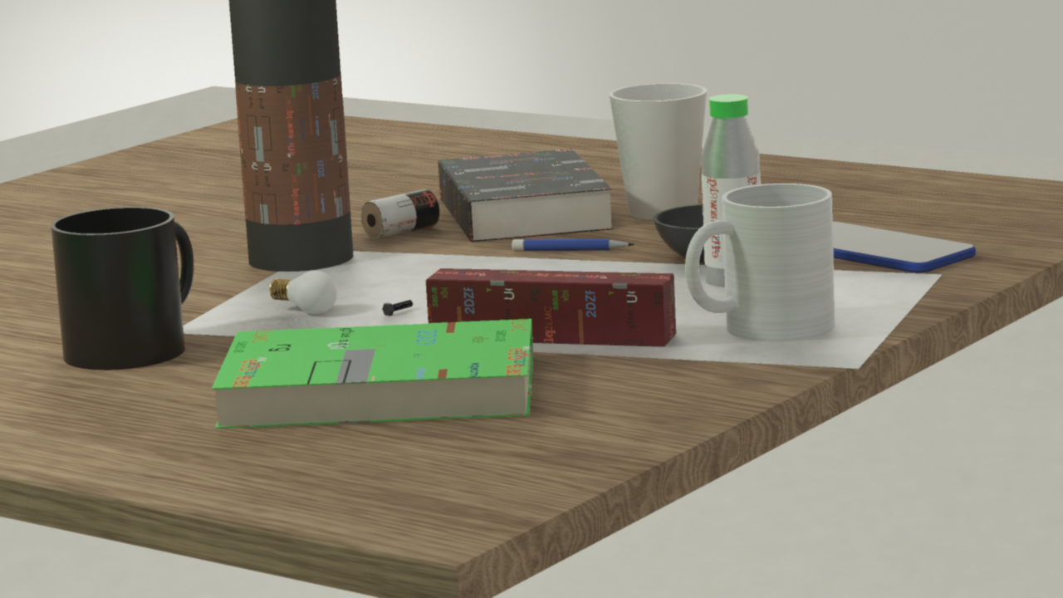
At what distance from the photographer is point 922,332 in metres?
2.086

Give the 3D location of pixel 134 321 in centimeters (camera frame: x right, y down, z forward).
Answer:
(-28.9, 1.6, 208.9)

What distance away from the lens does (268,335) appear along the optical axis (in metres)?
2.058

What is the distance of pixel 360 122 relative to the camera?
2.978 metres

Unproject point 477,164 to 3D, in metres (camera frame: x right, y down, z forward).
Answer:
(-0.048, -0.120, 2.564)

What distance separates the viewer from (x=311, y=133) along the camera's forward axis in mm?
2334

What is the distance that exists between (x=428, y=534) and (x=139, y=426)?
12.82 inches

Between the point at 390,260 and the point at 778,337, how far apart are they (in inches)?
16.85

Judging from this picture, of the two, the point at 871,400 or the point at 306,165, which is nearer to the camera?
the point at 306,165

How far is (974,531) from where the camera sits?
173.54 inches

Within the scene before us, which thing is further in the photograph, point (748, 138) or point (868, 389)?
point (748, 138)

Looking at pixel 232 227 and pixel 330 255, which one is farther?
pixel 232 227

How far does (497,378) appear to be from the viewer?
1927 millimetres

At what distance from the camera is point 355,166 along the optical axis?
2761 millimetres

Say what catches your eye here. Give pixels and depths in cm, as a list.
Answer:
- mug [121, 286]: 208.0 cm
- bulb [306, 291]: 220.2 cm

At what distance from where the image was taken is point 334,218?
2362 mm

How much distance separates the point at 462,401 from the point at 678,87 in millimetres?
657

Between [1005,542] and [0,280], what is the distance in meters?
2.317
